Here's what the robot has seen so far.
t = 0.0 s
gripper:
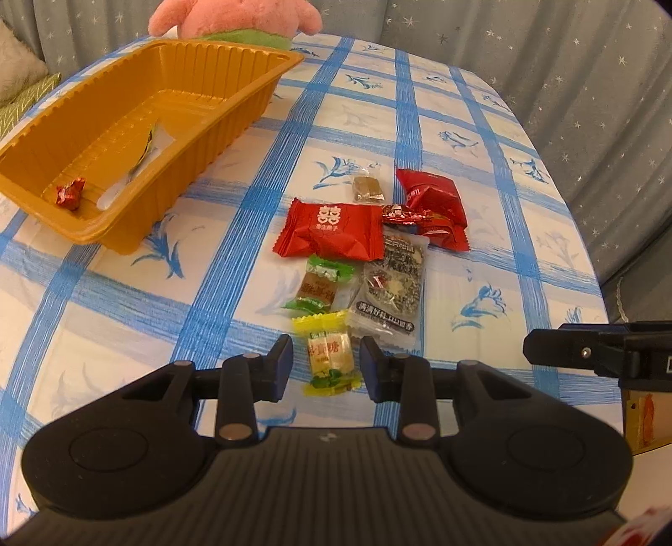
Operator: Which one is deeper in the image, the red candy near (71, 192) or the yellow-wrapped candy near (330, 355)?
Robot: the red candy
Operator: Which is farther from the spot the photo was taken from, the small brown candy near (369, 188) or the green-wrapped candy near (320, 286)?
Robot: the small brown candy
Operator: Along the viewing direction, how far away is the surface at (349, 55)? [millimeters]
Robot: approximately 467 mm
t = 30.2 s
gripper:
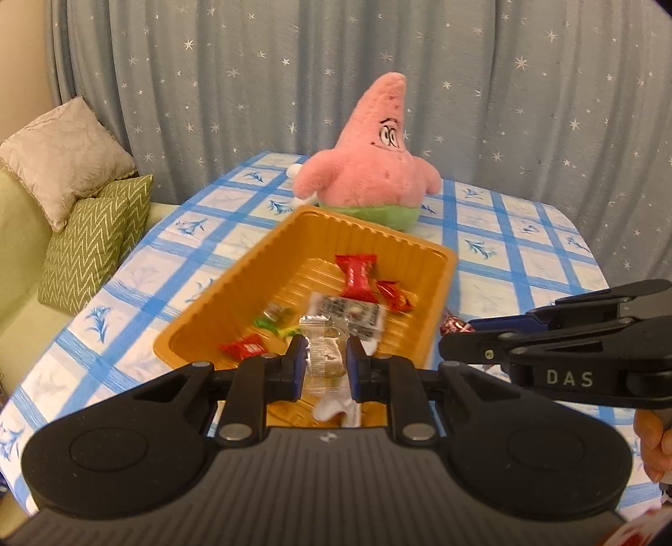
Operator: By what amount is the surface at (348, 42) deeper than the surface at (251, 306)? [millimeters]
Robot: approximately 243 mm
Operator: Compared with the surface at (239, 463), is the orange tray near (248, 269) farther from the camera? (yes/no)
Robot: yes
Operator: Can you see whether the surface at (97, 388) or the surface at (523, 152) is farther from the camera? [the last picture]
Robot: the surface at (523, 152)
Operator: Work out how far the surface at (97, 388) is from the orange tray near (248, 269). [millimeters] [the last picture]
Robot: approximately 224 mm
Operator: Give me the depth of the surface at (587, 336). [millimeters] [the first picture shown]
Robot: approximately 103 mm
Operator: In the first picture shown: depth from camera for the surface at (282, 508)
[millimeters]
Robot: approximately 40 mm
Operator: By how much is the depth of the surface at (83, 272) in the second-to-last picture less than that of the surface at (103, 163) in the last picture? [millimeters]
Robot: 670 mm
